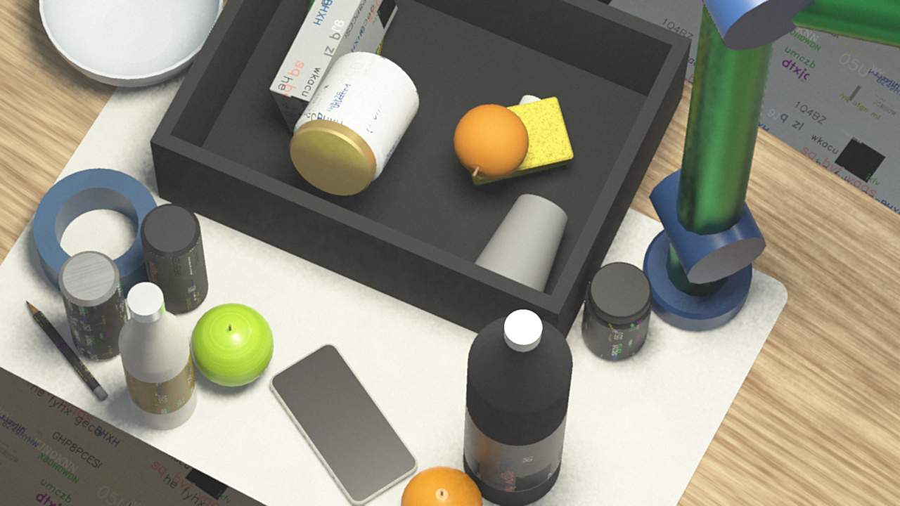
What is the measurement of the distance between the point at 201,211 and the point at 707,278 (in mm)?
479

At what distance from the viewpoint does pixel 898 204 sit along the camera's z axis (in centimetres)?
388.1

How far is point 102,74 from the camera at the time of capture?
2983 mm

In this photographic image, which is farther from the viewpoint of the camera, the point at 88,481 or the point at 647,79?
the point at 88,481

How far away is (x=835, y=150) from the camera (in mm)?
3909

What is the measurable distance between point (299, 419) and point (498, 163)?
29.1 centimetres

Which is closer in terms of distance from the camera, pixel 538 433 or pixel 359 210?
pixel 538 433

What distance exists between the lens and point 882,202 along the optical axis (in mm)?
3881

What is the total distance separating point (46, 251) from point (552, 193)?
0.47m

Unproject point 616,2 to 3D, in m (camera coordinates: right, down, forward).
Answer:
(0.205, -0.308, 3.988)

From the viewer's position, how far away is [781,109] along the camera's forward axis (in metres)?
3.93

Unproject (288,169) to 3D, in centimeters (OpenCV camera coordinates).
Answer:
(-15.0, -7.8, 302.0)

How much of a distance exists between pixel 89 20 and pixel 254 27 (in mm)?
164

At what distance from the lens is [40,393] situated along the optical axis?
12.365 ft

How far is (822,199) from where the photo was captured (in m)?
3.02

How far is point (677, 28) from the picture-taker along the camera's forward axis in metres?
3.97

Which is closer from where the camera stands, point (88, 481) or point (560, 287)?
point (560, 287)
